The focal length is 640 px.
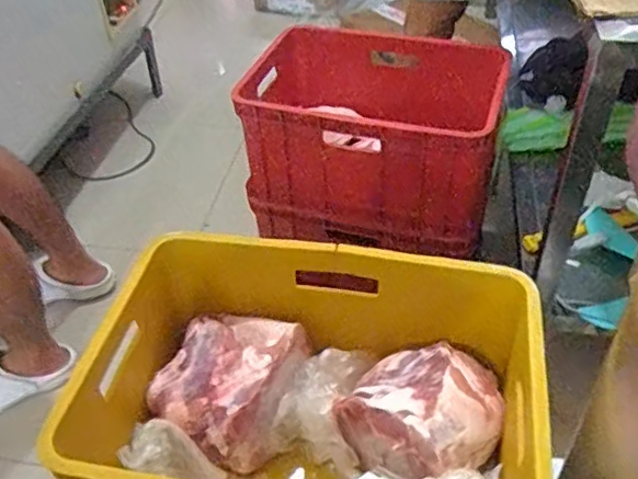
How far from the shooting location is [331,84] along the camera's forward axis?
4.900 ft

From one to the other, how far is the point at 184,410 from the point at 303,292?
0.226 meters

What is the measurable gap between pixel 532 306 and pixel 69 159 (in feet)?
5.766

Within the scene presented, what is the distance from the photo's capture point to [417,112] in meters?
1.543

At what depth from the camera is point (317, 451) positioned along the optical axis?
871 mm

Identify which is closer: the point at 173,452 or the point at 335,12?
the point at 173,452

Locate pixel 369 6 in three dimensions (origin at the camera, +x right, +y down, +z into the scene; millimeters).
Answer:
(224, -1026, 2786)

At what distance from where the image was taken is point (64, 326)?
1551 millimetres

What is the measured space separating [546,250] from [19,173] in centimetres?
109.0

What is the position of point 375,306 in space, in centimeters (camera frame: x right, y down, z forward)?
(8.1, 9.6, 91.1)

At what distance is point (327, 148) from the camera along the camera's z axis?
131.0cm

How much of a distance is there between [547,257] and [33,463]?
1.097 meters

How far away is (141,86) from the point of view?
2.276 meters

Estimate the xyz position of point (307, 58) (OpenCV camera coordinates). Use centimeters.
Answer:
(-2.6, -41.6, 145.8)

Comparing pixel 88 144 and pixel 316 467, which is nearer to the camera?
pixel 316 467

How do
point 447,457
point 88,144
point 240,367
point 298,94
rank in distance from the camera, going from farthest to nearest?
point 88,144
point 298,94
point 240,367
point 447,457

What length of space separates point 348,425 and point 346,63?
3.031 ft

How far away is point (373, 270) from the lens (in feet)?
2.843

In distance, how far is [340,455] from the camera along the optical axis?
86.1 cm

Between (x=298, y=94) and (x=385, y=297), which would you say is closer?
(x=385, y=297)

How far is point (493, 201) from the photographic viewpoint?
1570mm

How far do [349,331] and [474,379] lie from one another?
8.36 inches

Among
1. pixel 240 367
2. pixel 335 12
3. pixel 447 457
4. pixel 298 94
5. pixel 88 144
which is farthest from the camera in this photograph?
pixel 335 12
